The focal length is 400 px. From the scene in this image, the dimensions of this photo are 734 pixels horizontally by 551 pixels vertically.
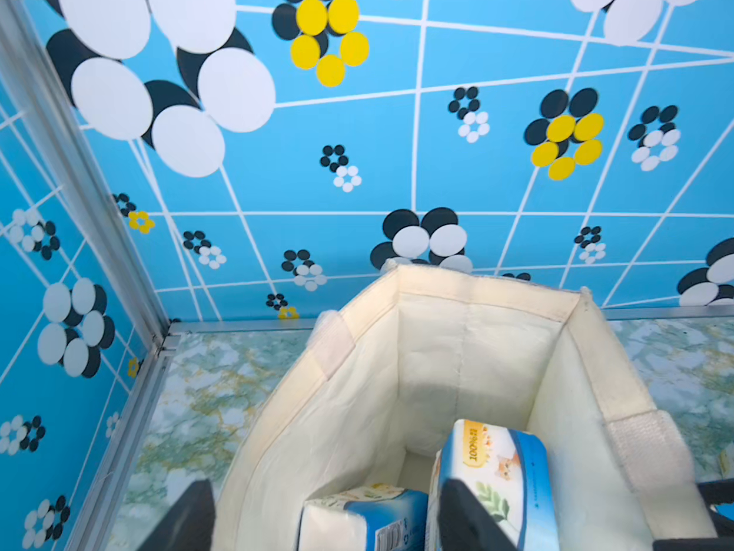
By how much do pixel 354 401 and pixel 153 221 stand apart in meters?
0.417

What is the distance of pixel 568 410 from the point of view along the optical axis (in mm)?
313

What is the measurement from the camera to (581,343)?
30.9cm

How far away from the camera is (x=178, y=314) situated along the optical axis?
681 millimetres

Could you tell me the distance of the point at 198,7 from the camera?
1.321 ft

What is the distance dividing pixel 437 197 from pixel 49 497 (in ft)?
2.016

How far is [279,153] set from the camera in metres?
0.515

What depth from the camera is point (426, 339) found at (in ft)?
1.245

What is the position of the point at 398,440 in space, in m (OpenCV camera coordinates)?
(0.036, 0.185, 0.482)

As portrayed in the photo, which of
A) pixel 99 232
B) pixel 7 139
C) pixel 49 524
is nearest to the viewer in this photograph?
pixel 7 139

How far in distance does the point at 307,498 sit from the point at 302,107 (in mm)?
402

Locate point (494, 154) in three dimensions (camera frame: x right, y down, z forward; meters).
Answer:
(0.164, -0.149, 0.549)

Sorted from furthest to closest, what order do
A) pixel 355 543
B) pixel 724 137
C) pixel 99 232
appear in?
pixel 724 137 > pixel 99 232 > pixel 355 543

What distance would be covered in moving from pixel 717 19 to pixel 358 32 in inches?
15.13

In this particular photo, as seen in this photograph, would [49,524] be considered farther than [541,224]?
No

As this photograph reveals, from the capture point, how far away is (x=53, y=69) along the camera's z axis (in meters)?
0.419

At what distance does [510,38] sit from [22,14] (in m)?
0.527

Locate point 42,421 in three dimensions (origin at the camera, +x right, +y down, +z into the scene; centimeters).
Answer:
(-39.1, 16.4, 42.8)

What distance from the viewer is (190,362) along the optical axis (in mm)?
594

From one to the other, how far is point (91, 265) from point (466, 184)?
0.545 m

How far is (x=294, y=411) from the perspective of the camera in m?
0.280

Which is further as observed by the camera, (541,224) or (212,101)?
(541,224)

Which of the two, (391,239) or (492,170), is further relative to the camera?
(391,239)
